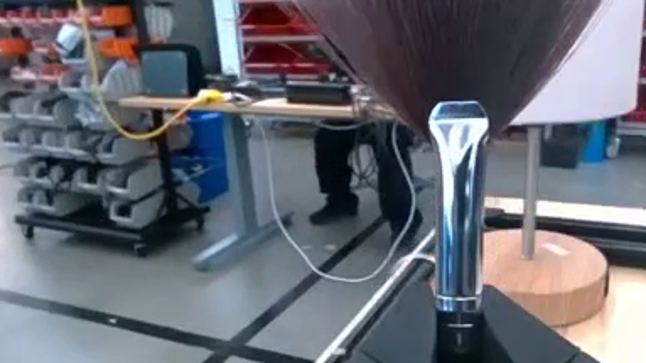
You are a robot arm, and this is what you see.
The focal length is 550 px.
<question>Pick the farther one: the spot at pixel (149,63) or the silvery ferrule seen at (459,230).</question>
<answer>The spot at pixel (149,63)</answer>
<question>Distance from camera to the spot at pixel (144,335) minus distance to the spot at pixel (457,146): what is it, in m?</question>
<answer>~1.93 m</answer>
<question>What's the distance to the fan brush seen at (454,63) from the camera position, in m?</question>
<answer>~0.09 m</answer>
